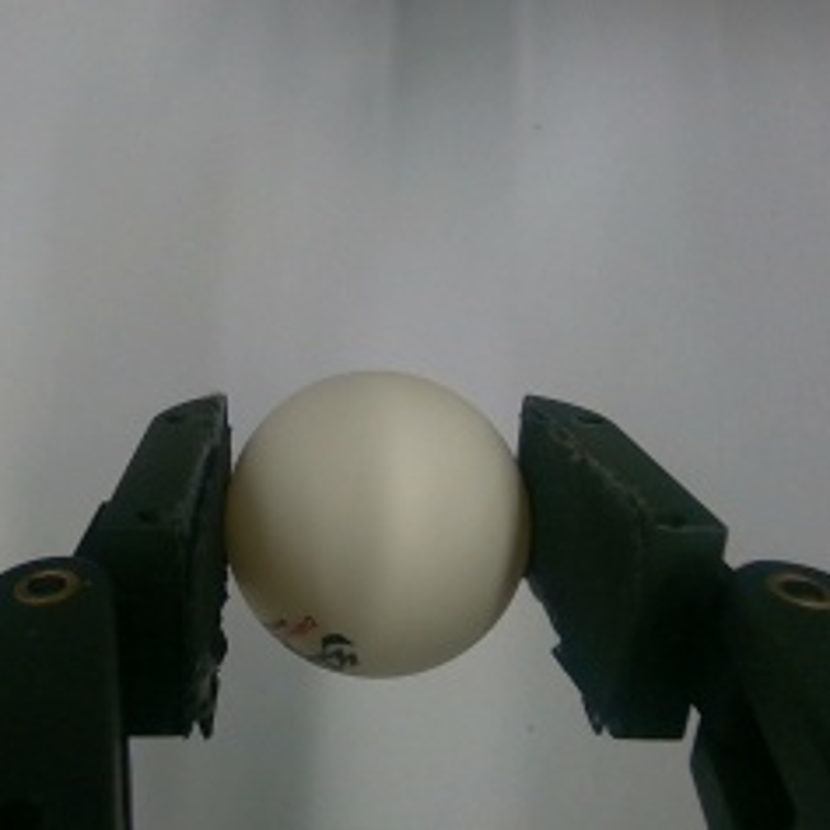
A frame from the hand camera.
1. Width across the ball, please.
0.03 m.
2. Depth reading at the ball?
0.08 m.
